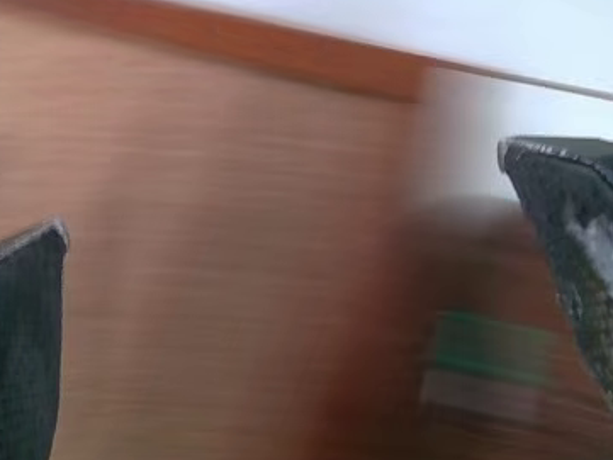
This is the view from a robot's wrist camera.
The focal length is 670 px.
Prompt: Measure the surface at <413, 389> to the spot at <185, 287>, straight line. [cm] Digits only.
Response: 5.4

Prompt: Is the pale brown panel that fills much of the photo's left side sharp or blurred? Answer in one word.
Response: Blurred

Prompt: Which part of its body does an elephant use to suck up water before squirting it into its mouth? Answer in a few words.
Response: Its trunk

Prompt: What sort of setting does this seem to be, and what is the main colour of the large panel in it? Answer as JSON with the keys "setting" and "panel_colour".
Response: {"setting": "indoors", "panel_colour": "brown"}

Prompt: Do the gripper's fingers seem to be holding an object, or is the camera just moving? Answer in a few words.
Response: Just moving, holding nothing

